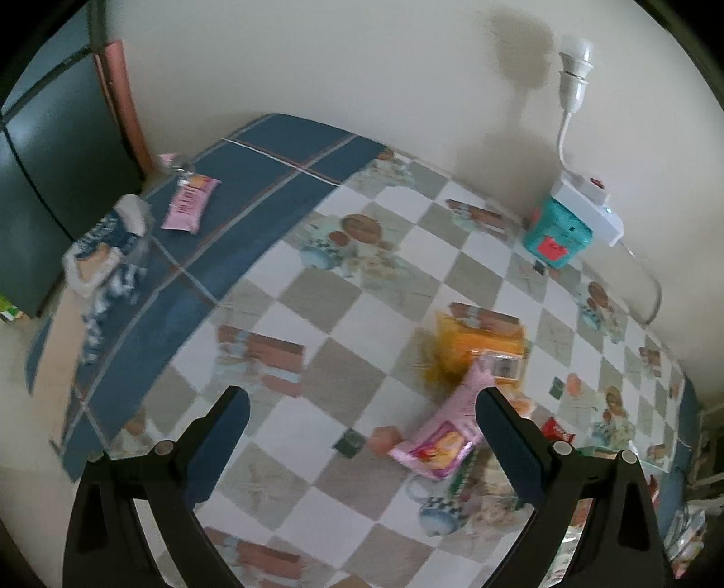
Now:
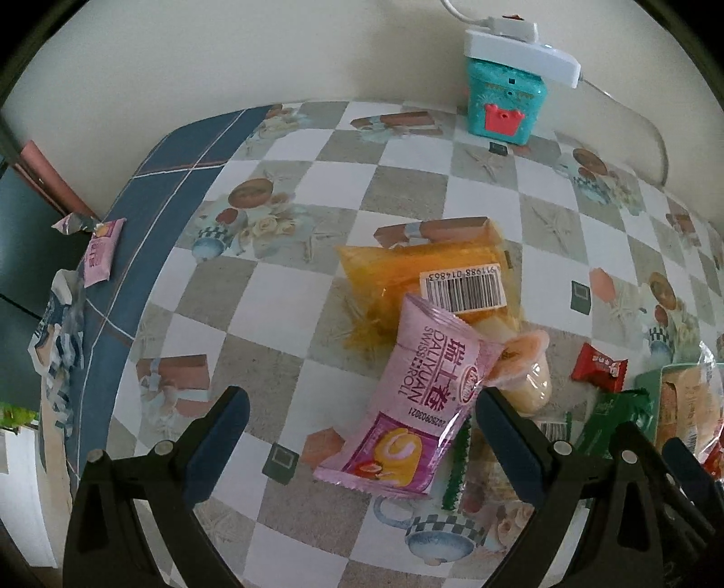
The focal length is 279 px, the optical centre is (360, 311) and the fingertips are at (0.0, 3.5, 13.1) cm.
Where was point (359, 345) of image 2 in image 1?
[425, 377]
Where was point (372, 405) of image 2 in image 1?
[439, 415]
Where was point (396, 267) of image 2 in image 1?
[473, 340]
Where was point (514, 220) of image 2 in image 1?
[533, 325]
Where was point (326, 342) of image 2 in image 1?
[403, 368]
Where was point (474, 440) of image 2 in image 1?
[479, 452]
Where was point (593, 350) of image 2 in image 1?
[554, 422]
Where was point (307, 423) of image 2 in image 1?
[377, 419]
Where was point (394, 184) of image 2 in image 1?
[468, 272]
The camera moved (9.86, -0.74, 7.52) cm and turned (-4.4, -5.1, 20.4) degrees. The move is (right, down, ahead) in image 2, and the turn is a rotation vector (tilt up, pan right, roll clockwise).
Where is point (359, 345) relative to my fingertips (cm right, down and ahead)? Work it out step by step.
Same point in image 1: (425, 377)
Lens distortion: small
With the camera's turn undone = (425, 377) rotated by (4.4, 5.1, -20.4) degrees = (466, 325)
Shift in x = 466 - 359 = 107 px
Pixels from centre = 466 - 360 = 106 px
Depth = (focal length * move right - pixels from centre * move ahead) / shift = (279 * 9.86 - 106 * 7.52) / 107 = (2750.94 - 797.12) / 107 = 1953.82 / 107 = 18.3 cm
Right of the camera = (x - centre x) * depth / focal length = (359 - 360) * 18.3 / 279 = -0.1 cm
Down from the camera = (y - centre y) * depth / focal length = (345 - 311) * 18.3 / 279 = 2.2 cm
Offset = (right, down, depth) - fingertips = (-0.1, 2.2, 18.3) - (0.0, 3.5, 13.1) = (-0.1, -1.3, 5.2) cm
Between the fingers? no
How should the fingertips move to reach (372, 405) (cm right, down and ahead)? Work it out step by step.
Same point in image 1: (439, 415)
Lens distortion: too large to triangulate
Depth by eye ≈ 12.9 cm
Right of the camera ≈ 0.5 cm
Down from the camera ≈ 4.6 cm
Offset = (right, down, depth) - fingertips = (0.5, 4.6, 12.9) - (0.0, 3.5, 13.1) = (0.5, 1.1, -0.2) cm
Between the fingers? maybe
